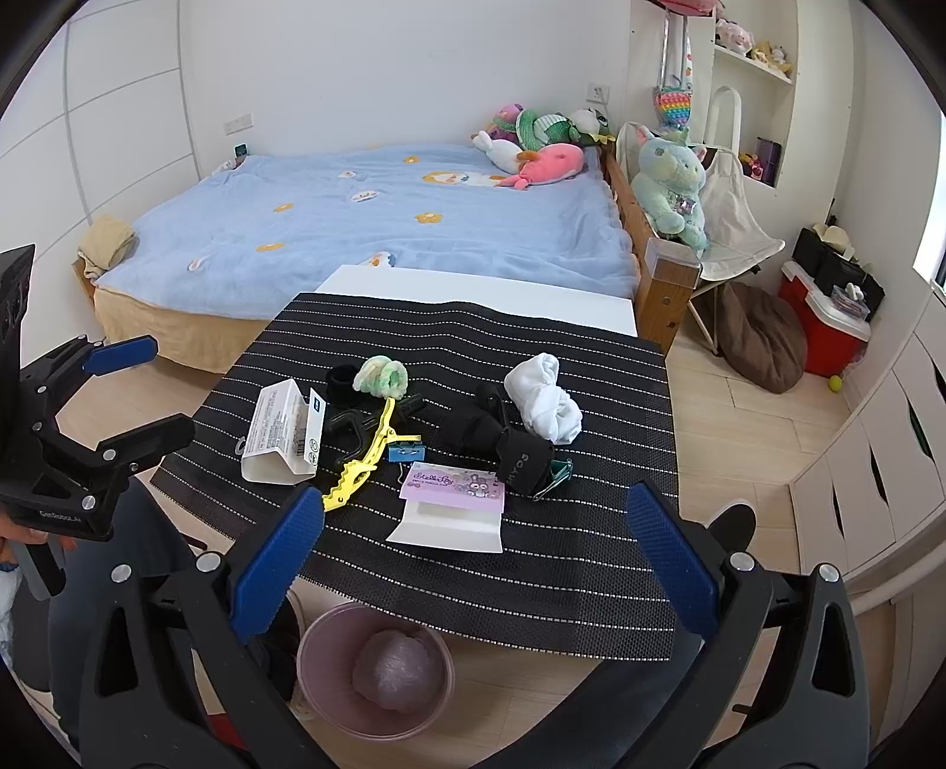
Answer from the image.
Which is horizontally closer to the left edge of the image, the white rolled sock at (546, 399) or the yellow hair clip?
the yellow hair clip

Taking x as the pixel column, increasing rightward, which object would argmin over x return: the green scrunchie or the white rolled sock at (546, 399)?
the green scrunchie

